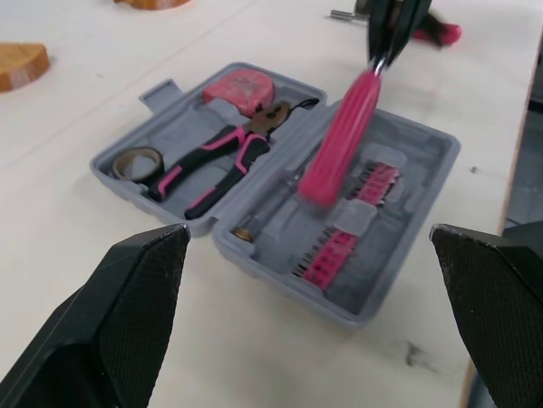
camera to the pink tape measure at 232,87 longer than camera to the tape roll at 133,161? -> Yes
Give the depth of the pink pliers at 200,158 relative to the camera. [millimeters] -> 295
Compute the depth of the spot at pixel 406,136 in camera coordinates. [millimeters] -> 313
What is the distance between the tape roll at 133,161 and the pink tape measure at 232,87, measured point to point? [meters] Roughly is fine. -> 0.12
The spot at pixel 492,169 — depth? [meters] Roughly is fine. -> 0.30
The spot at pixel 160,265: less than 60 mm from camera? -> No
